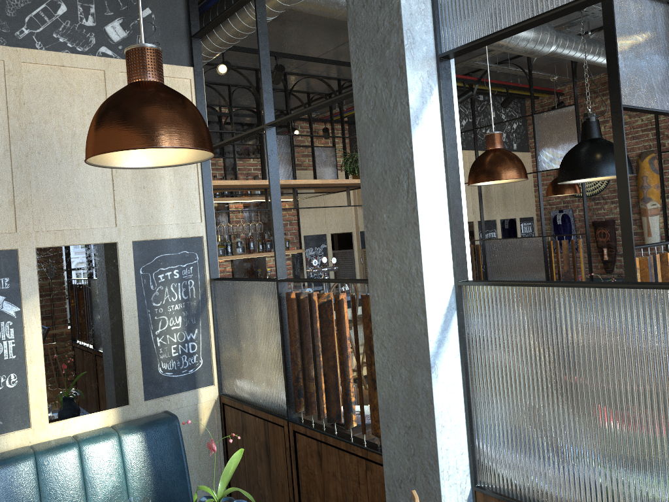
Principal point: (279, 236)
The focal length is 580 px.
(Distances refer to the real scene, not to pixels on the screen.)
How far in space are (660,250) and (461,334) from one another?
6.27m

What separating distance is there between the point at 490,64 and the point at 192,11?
3841mm

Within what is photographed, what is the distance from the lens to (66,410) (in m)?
2.55

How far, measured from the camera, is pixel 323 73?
6.08 meters

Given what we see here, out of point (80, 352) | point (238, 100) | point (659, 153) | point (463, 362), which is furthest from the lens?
point (238, 100)

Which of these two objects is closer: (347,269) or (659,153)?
(659,153)

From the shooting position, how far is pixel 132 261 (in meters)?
2.75

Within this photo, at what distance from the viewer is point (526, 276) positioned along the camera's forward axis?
610cm

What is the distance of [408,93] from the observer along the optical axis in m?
1.62

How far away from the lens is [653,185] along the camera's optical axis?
21.5ft

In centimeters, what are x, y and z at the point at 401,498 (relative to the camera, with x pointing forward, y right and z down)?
(173, 37, 79)

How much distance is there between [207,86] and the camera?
20.4 ft

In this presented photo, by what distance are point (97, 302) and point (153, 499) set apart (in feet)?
2.94

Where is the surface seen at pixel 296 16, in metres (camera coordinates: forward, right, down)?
(4.48, 0.12, -1.71)

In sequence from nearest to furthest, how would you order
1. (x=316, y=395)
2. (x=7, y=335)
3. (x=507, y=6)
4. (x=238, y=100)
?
(x=507, y=6) < (x=316, y=395) < (x=7, y=335) < (x=238, y=100)

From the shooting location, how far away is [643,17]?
9.44ft

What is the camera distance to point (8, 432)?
242 centimetres

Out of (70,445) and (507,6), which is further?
(70,445)

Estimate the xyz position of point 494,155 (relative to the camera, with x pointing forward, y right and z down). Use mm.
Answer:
(3583, 1337, -499)

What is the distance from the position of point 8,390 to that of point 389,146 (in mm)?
1874

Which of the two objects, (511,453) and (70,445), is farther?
(70,445)

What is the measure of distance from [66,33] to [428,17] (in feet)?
5.73

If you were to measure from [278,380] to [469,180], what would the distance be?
1.97m
